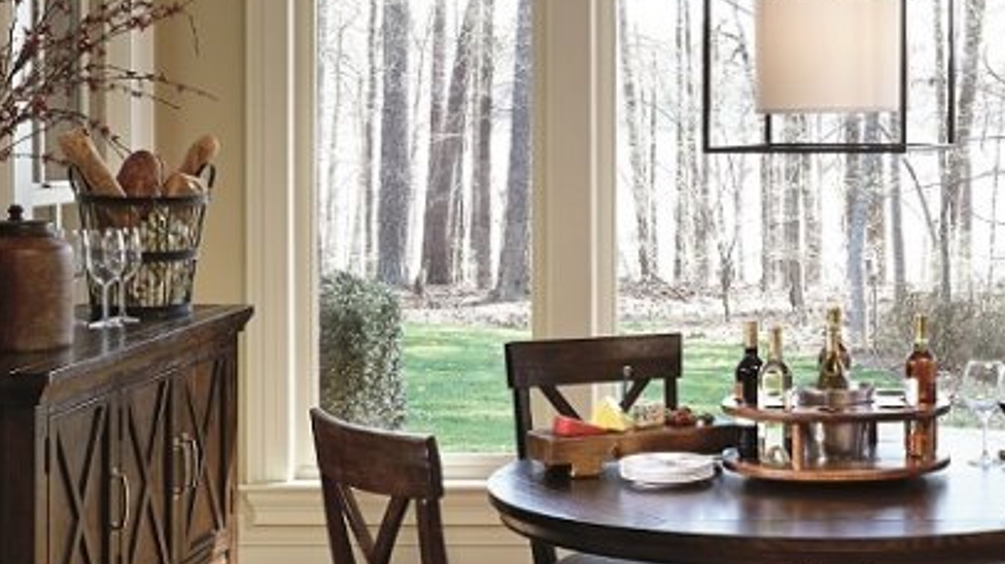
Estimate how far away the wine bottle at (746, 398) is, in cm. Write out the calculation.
Edge pixels: (751, 320), (742, 457)
Physical span ≈ 26.7 cm
Apparent span = √((751 − 742)² + (457 − 320)²) = 137 px
Focal length ≈ 2520 px
Depth = focal length × physical span ÷ apparent span = 2520 × 26.7 ÷ 137 = 491.1 cm
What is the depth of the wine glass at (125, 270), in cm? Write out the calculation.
Edge pixels: (128, 227), (121, 325)
Physical span ≈ 21.7 cm
Apparent span = √((128 − 121)² + (325 − 227)²) = 98 px
Depth = focal length × physical span ÷ apparent span = 2520 × 21.7 ÷ 98 = 558.0 cm
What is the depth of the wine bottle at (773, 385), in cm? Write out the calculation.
Edge pixels: (775, 324), (775, 464)
Physical span ≈ 27.3 cm
Apparent span = 464 − 324 = 140 px
Depth = focal length × physical span ÷ apparent span = 2520 × 27.3 ÷ 140 = 491.4 cm
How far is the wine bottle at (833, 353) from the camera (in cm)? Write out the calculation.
Edge pixels: (838, 307), (832, 389)
Physical span ≈ 15.3 cm
Apparent span = √((838 − 832)² + (389 − 307)²) = 82 px
Depth = focal length × physical span ÷ apparent span = 2520 × 15.3 ÷ 82 = 470.2 cm
